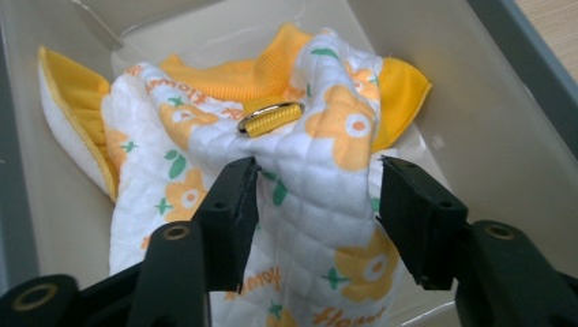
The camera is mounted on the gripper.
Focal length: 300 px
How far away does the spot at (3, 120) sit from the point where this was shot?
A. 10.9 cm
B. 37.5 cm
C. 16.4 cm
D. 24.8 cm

A

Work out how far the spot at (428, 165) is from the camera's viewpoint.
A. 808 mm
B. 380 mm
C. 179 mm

C

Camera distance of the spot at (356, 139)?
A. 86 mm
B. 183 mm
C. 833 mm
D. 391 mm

A

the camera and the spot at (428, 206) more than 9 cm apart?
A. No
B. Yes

A

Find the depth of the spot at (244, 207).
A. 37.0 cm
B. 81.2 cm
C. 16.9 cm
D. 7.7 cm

D

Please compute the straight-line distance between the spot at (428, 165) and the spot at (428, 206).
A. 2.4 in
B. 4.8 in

B

